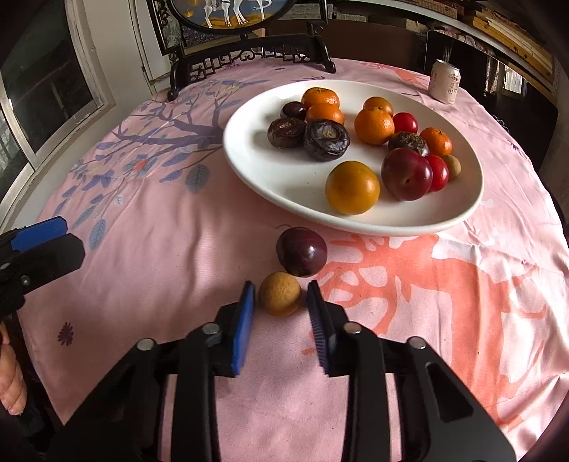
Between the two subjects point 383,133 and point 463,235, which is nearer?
point 463,235

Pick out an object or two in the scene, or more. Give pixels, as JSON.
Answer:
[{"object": "plate", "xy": [249, 167]}]

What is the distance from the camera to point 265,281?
11.6 cm

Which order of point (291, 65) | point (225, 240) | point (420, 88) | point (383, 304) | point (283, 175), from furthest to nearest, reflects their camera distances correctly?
1. point (291, 65)
2. point (420, 88)
3. point (283, 175)
4. point (225, 240)
5. point (383, 304)

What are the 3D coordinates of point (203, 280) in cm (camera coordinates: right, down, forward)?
(-5.2, 3.2, 13.7)

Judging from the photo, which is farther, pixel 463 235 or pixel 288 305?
pixel 463 235

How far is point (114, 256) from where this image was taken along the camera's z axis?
15.5 centimetres

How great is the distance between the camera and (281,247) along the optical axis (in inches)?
4.78

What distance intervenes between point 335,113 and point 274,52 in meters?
0.39

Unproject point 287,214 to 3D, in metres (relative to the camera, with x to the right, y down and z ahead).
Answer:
(0.004, -0.013, 0.161)

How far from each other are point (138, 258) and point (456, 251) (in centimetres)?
25.3

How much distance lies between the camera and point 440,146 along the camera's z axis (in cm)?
15.9

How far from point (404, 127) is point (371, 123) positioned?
47mm

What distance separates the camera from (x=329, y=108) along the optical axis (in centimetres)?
18.6

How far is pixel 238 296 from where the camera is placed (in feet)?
0.43

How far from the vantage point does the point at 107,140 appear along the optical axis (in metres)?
0.32

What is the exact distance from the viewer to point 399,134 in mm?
167

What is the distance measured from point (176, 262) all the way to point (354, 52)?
1188mm
